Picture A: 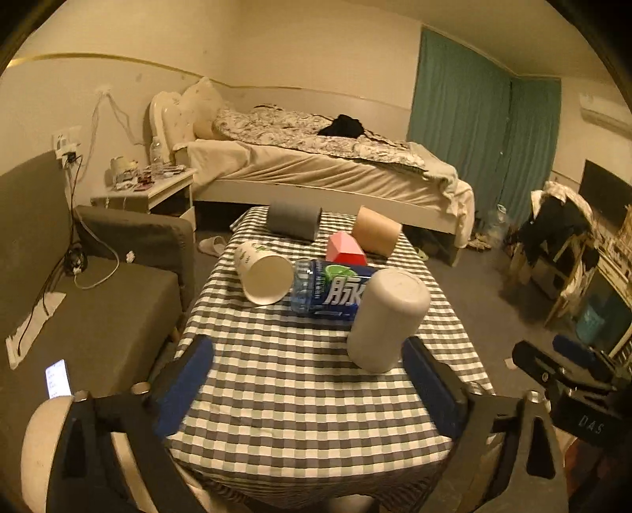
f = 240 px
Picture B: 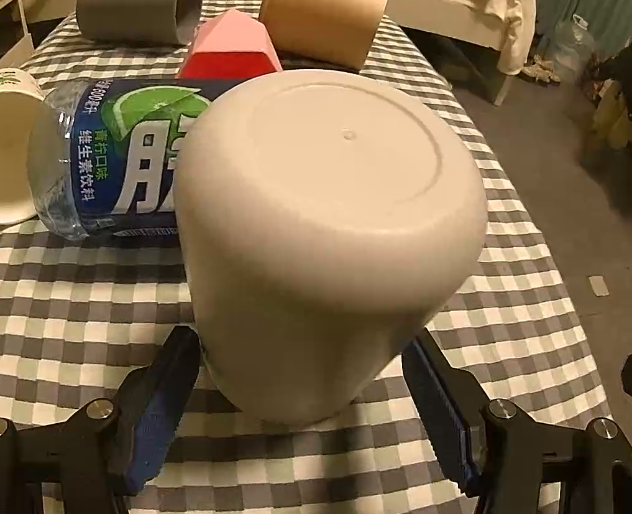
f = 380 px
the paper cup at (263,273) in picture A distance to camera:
30.3 cm
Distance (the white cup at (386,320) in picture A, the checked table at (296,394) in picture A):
11.4 cm
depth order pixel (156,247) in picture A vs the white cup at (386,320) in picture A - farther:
Pixel (156,247) in picture A
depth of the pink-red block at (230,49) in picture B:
16.2 cm
